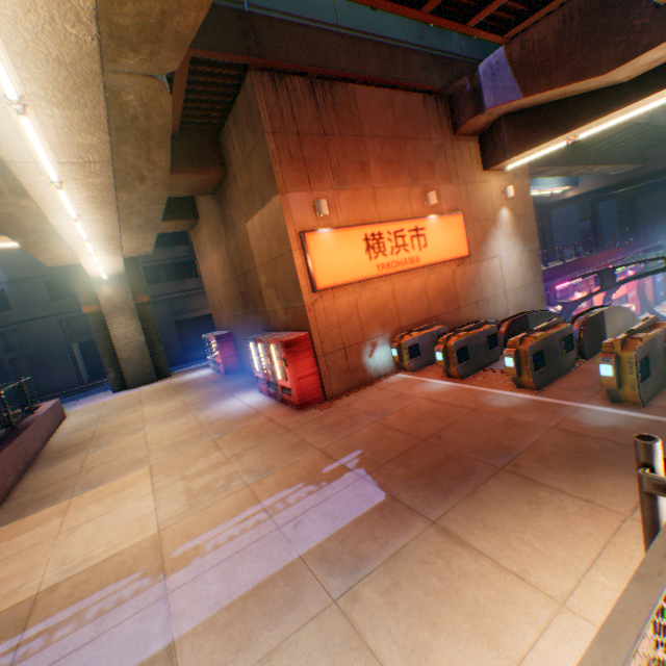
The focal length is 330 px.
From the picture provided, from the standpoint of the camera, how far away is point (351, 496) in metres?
5.08

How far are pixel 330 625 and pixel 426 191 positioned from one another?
464 inches

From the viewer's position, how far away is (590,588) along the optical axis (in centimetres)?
304

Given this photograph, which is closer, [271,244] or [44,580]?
[44,580]

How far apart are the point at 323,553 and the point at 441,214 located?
1093 centimetres

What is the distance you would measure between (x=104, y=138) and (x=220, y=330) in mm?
14187

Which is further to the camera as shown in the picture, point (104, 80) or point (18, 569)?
point (18, 569)

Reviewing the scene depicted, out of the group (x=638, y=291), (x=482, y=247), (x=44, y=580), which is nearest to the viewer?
(x=44, y=580)

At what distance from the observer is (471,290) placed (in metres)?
12.8

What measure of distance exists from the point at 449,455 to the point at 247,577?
3483mm

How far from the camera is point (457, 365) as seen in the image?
28.7 ft

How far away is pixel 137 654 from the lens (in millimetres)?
3373

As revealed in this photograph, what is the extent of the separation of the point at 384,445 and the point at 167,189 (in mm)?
9057

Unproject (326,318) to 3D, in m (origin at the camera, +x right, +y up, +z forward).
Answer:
(-0.19, 0.40, 9.52)

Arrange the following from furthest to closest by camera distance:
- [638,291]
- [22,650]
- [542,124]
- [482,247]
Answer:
[638,291], [482,247], [542,124], [22,650]

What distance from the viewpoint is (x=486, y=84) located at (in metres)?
10.8

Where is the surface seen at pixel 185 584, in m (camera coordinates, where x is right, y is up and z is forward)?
(-1.82, -3.11, 4.12)

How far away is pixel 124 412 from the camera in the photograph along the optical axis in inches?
535

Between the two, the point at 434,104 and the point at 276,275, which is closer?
the point at 276,275

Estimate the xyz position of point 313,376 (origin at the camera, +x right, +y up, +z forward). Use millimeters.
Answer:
(-550, -1233, 9508)

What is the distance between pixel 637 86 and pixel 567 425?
984 centimetres

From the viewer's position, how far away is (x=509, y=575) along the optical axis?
332 cm

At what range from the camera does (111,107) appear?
6648 mm
